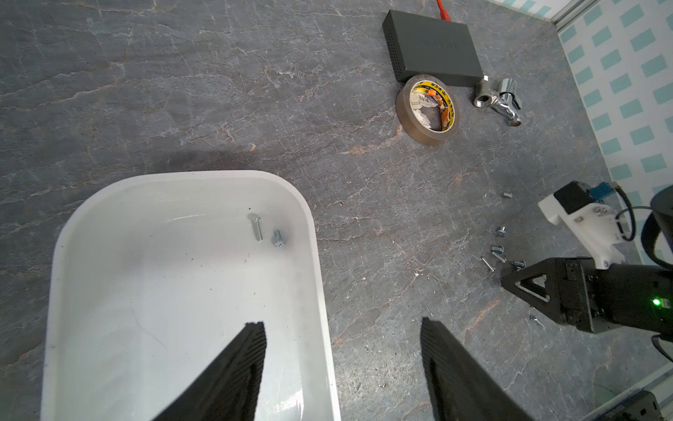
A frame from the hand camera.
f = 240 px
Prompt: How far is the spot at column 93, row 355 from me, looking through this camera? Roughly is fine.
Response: 16 centimeters

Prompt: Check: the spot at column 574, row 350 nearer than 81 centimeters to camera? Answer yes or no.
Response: yes

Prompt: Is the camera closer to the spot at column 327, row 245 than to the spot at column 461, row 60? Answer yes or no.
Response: yes

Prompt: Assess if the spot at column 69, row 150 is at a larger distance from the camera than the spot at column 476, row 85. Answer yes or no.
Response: no

